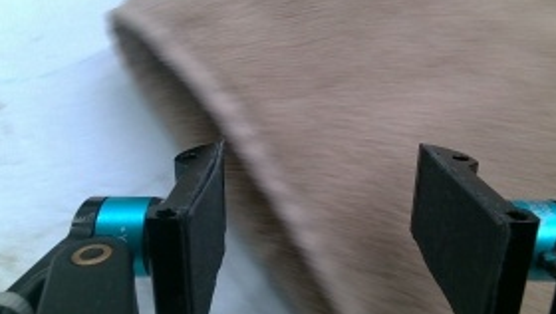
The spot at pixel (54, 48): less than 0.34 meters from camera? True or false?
True
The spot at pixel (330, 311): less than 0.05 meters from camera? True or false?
False
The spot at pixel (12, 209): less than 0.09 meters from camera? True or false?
False
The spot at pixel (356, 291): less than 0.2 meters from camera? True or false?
True
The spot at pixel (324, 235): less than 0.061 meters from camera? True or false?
False
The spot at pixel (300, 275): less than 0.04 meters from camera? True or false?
False
